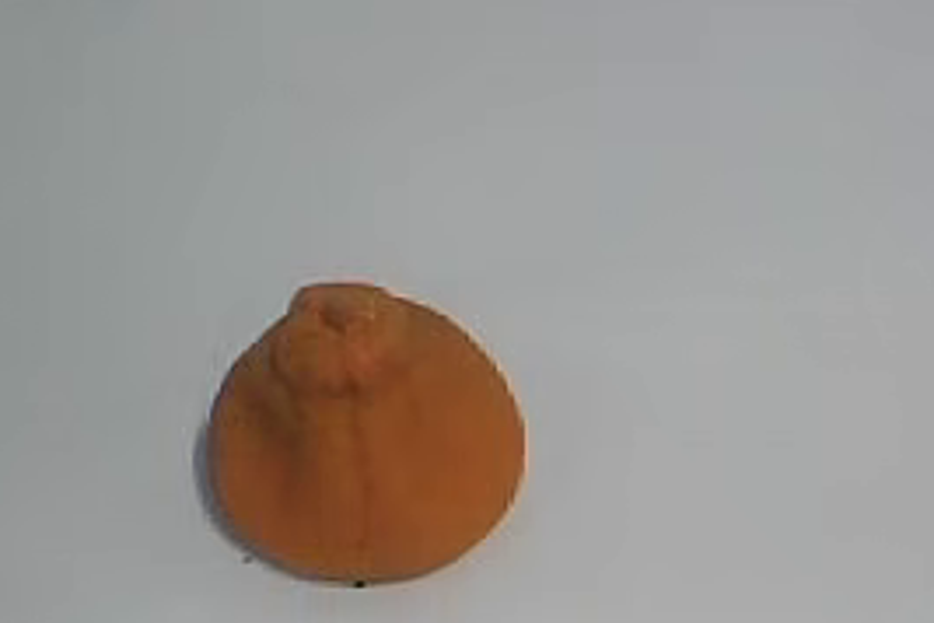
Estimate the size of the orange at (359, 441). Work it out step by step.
Real size: about 9.2 cm
Edges: (226, 374), (504, 514)
Size in the image = sqrt((504 - 226)^2 + (514 - 374)^2) = 311 px
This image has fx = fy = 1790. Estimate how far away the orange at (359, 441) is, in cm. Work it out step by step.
Distance from the camera = focal length * real size / size in the image = 1790 * 9.2 / 311 = 53.0 cm
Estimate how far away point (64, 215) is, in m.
0.654
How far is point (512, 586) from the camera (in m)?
0.514
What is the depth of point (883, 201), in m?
0.618
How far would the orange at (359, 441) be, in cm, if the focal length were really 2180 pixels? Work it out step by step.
Distance from the camera = focal length * real size / size in the image = 2180 * 9.2 / 311 = 64.5 cm
